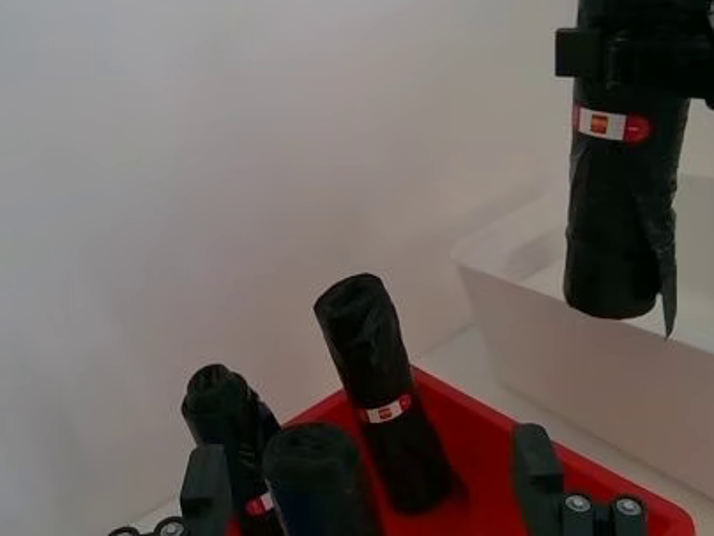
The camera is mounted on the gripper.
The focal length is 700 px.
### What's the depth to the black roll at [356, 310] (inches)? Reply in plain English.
The estimated depth of the black roll at [356, 310] from the camera is 15.5 inches.

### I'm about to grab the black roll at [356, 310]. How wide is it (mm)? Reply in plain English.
The span of the black roll at [356, 310] from edge to edge is 39 millimeters.

